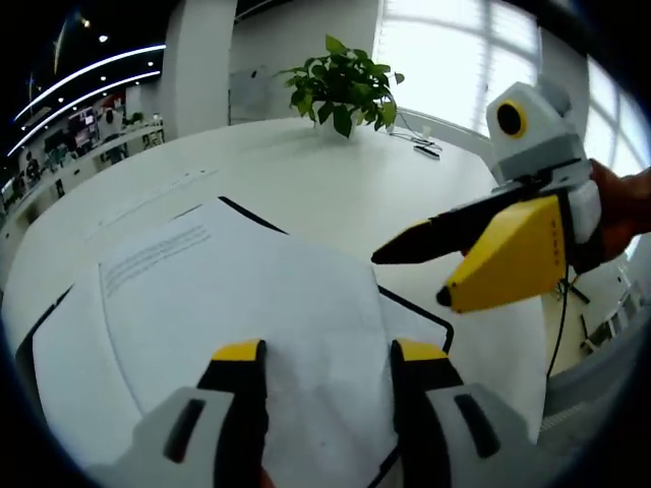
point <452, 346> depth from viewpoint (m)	0.135
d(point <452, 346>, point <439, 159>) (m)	0.719
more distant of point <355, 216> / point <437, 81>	point <437, 81>
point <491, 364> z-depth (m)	0.117
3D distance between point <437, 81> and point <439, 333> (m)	2.333
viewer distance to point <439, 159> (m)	0.657
